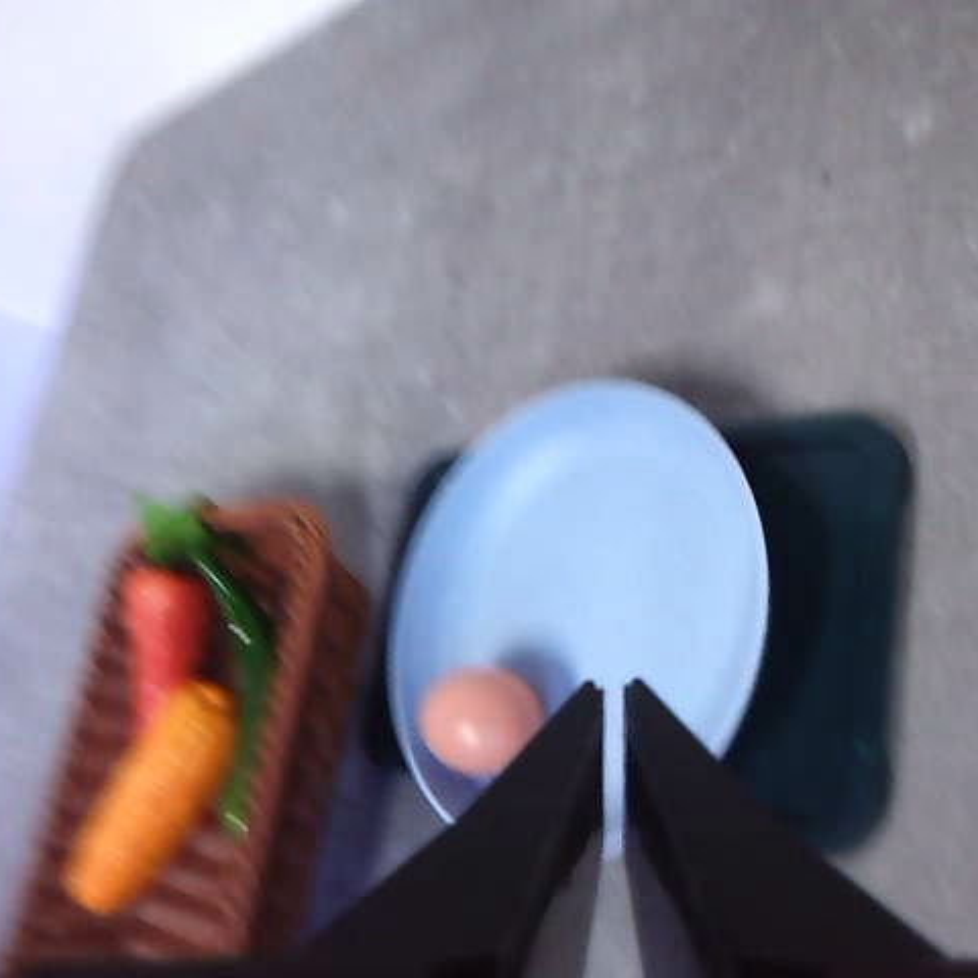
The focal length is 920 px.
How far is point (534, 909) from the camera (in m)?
0.072
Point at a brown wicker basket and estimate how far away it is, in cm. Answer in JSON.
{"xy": [229, 897], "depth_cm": 41.0}
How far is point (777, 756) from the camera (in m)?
0.337
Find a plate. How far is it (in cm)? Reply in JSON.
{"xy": [589, 545], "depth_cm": 40.9}
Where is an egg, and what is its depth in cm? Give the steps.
Position in the image: (481, 714)
Edges: (437, 757), (518, 676)
Size in pixels = sqrt((518 - 437)^2 + (757 - 676)^2) = 115 px
True size ≈ 4.6 cm
Distance = focal length * true size / size in pixels = 920 * 4.6 / 115 = 36.8 cm
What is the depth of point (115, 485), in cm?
72.8
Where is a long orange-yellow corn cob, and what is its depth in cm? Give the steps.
Position in the image: (170, 773)
Edges: (82, 905), (224, 691)
Size in pixels = sqrt((224 - 82)^2 + (905 - 691)^2) = 257 px
True size ≈ 13.2 cm
Distance = focal length * true size / size in pixels = 920 * 13.2 / 257 = 47.3 cm
